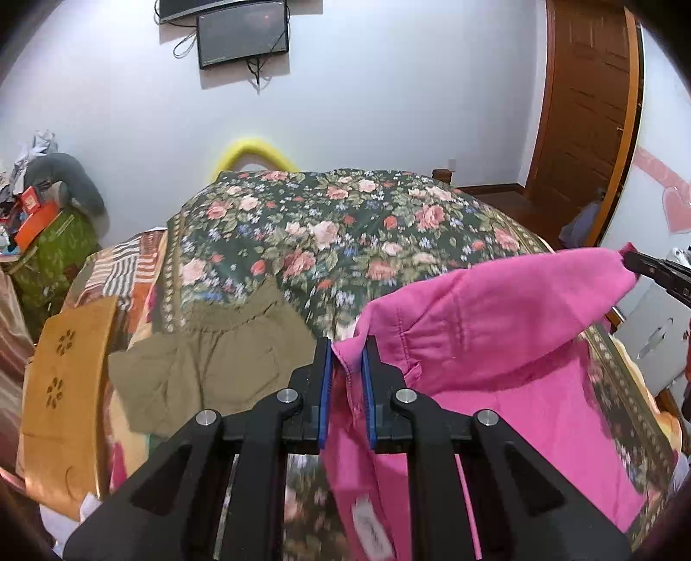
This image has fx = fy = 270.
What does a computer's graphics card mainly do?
It processes and produces the images that are shown on the screen.
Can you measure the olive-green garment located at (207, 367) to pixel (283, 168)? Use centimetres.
113.9
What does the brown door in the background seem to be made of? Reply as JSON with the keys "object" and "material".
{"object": "brown door", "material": "wood"}
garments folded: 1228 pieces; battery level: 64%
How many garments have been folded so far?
1228 pieces
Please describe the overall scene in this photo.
Grippers are holding up a bright pink piece of clothing over a surface covered with a dark floral cloth. An olive-green garment lies to the left, near a tan panel with dark flower-like marks. Behind are a pale wall with a dark screen mounted on it and a brown door.
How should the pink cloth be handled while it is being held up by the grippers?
Keep a gentle but firm grip on the fabric and move slowly so it doesn't get pulled tight or slip.
